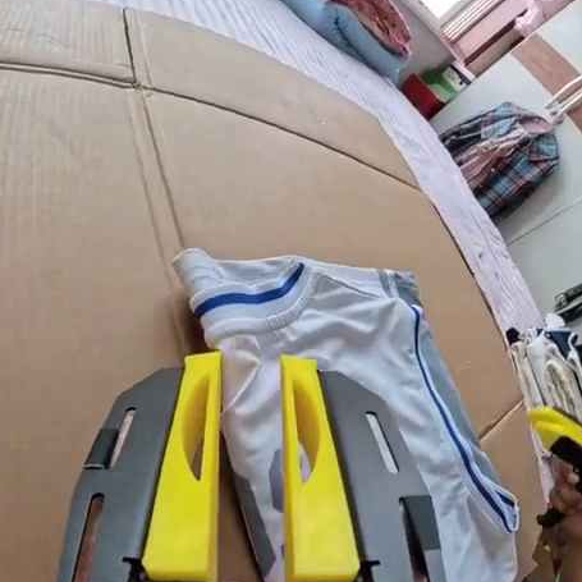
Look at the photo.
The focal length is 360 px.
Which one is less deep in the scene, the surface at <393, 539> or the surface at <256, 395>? The surface at <393, 539>.
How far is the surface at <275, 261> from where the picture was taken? 13.3 in.
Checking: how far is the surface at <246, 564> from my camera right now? 7.7 in.
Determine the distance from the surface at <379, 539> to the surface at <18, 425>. 7.9 in.
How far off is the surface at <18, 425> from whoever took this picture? 6.2 in.
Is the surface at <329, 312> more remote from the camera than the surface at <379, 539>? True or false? True.
